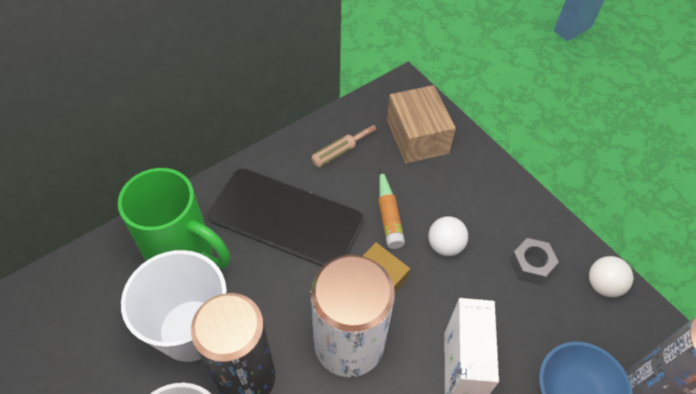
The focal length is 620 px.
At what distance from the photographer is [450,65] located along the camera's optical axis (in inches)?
69.84

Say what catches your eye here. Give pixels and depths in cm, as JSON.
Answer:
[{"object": "can", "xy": [234, 345], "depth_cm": 44.6}, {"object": "screwdriver", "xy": [338, 148], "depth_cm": 69.4}, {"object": "cup", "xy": [170, 300], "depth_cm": 58.7}, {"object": "mug", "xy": [162, 207], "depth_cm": 61.1}]

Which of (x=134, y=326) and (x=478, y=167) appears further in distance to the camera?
(x=478, y=167)

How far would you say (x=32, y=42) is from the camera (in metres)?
0.64

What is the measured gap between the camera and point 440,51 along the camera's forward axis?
5.918ft

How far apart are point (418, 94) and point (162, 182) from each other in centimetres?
29.8

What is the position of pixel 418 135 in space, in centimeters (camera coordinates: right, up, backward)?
(7.6, 6.7, -66.8)

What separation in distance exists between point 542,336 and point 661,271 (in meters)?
0.99

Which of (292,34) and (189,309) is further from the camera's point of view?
(292,34)

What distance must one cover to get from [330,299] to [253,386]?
10.3 centimetres

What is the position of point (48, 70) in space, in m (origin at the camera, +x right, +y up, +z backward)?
(-0.324, 0.137, -0.671)

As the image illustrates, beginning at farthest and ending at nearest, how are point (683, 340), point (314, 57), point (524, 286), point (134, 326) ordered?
point (314, 57) → point (524, 286) → point (134, 326) → point (683, 340)

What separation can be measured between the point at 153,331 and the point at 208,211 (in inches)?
5.62

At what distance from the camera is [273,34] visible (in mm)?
846

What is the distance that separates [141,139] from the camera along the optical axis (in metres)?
0.83

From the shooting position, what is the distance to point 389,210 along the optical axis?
64.8 centimetres

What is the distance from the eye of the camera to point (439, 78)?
5.724ft

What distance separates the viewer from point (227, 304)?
463 millimetres
